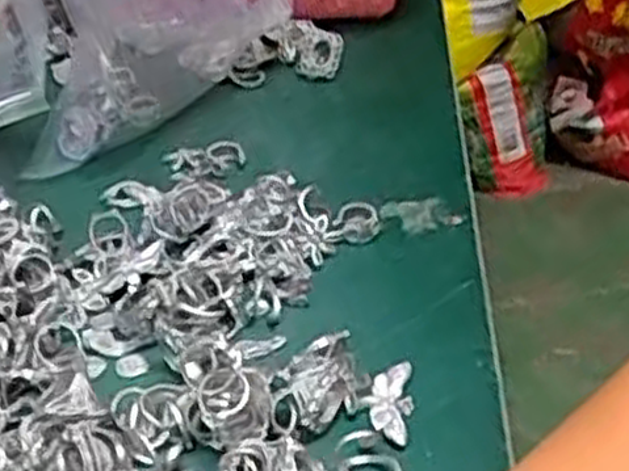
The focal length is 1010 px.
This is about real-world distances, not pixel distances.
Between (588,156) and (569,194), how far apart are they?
112 millimetres

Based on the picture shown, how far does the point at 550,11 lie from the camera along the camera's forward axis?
6.449 ft

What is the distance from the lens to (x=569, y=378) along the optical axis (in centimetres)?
147.6

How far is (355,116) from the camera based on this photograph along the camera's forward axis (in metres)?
0.673

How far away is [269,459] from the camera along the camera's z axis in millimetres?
428

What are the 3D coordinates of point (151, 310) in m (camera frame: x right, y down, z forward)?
(-0.079, 0.036, 0.487)

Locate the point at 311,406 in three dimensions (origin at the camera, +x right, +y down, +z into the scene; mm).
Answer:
(-1, 74, 439)

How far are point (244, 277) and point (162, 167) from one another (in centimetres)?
14.0

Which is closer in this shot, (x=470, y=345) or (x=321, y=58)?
(x=470, y=345)

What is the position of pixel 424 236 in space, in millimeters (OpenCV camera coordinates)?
(62, 1, 573)

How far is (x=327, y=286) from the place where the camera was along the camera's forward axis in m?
0.533

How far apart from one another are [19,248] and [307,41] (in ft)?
0.988

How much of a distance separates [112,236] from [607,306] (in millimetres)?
1248

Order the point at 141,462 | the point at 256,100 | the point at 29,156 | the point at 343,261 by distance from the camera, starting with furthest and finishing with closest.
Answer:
1. the point at 256,100
2. the point at 29,156
3. the point at 343,261
4. the point at 141,462

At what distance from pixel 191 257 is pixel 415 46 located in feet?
0.998

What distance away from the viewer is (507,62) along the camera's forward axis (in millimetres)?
1907

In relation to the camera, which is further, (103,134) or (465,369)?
(103,134)

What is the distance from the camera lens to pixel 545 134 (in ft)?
6.453

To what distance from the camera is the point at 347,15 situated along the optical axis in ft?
2.600

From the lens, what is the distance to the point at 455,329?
0.499m

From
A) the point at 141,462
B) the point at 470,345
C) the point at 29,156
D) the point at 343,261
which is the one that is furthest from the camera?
the point at 29,156

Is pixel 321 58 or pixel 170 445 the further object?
pixel 321 58

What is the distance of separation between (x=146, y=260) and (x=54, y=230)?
7.5 cm
